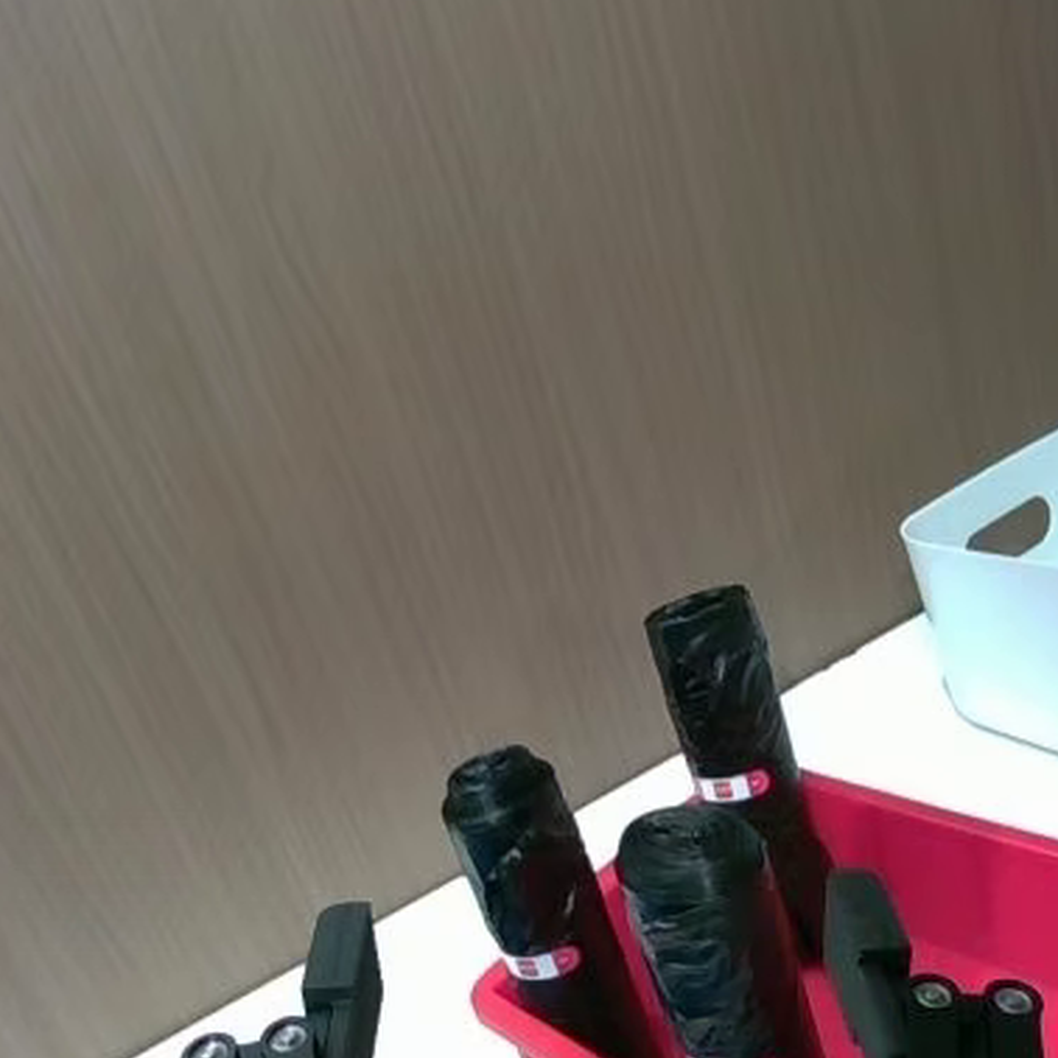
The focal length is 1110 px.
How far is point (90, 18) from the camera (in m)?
0.47
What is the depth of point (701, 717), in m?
0.43
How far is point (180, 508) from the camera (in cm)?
52.1
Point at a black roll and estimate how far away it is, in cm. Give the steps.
Pixel: (703, 905)
Edges: (667, 1015), (798, 973)
Apparent span = sqrt((798 - 667)^2 + (1015 - 973)^2) = 138 px
Physical span ≈ 3.8 cm
Depth = focal length * physical span / apparent span = 1110 * 3.8 / 138 = 30.6 cm
